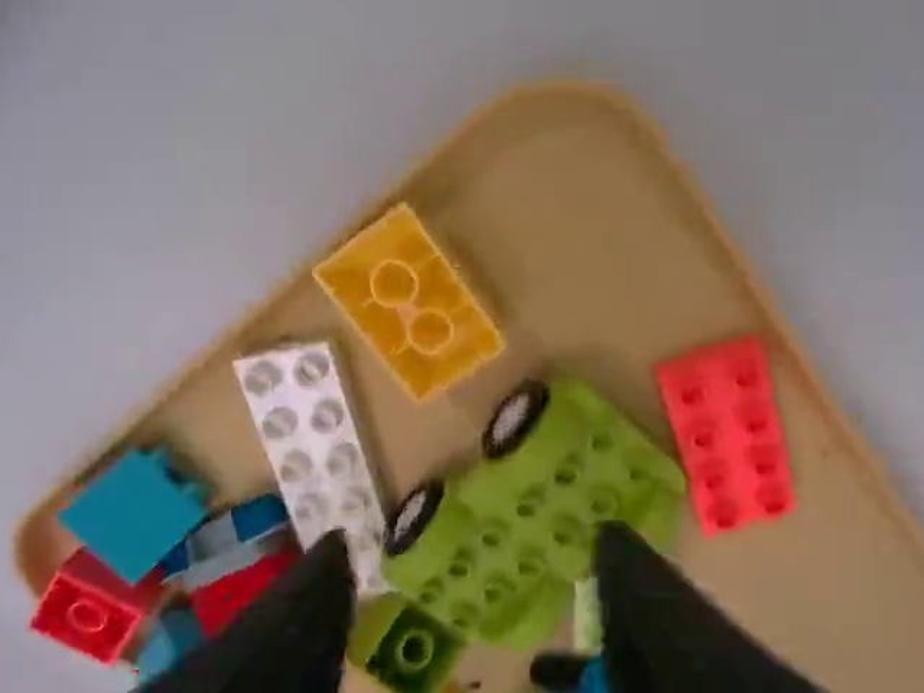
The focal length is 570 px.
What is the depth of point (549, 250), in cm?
17.8
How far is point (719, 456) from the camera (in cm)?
18.7
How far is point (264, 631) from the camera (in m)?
0.061
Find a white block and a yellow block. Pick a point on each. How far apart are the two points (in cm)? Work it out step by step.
White block: pixel (312, 449), depth ~ 19.1 cm
Yellow block: pixel (410, 303), depth ~ 16.1 cm
Offset across the image ~ 6.0 cm
Depth offset = 19.1 - 16.1 = 3.0 cm
Total distance = sqrt(offset across the image**2 + depth offset**2) = sqrt(6.0**2 + 3.0**2) = 6.7 cm
